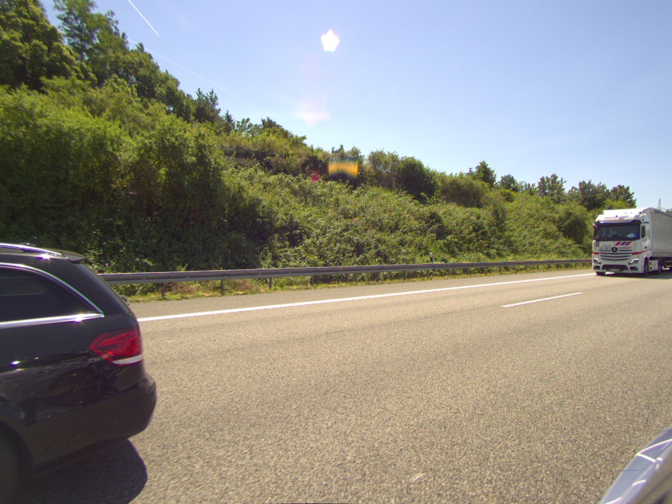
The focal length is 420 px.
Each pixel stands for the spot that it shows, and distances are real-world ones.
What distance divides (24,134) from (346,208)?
55.8 ft

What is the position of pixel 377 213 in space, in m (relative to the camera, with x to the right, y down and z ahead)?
(2.69, -2.40, 27.27)

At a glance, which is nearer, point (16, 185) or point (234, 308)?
point (234, 308)

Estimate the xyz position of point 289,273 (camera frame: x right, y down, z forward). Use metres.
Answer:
(-1.74, 0.76, 15.44)

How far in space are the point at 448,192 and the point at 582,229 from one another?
53.8 ft

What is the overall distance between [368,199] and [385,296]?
16922 mm

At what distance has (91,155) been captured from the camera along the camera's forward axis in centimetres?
1496

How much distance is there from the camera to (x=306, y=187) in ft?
86.9

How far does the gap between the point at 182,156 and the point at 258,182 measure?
7168mm

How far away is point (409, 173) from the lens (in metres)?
38.0

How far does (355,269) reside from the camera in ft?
58.7

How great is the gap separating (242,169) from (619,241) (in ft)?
74.7

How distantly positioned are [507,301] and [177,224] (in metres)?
13.8

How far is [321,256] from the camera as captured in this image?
20.3 meters

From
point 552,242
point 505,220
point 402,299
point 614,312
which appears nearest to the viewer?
point 614,312

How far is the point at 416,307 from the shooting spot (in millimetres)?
10577

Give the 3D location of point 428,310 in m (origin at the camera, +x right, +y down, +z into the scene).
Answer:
(2.18, 1.34, 9.99)

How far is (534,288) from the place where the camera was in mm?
16067

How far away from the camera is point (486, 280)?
19.9 m

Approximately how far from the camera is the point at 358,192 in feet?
104

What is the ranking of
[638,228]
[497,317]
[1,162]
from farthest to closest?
[638,228] > [1,162] > [497,317]

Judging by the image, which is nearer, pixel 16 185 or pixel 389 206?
pixel 16 185
